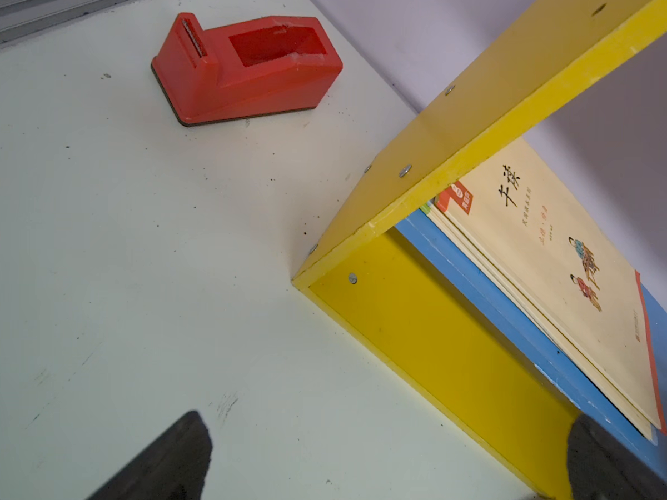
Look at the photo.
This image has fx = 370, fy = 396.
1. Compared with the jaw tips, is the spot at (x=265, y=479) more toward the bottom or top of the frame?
Bottom
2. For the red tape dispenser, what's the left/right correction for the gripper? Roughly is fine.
Left 108 mm
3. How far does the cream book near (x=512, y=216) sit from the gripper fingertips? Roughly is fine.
About 223 mm
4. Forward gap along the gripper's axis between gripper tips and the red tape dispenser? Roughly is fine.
About 276 mm
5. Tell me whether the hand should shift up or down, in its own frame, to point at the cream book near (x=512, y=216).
Down
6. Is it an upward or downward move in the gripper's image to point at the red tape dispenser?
Up
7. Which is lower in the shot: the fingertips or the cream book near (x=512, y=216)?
The fingertips
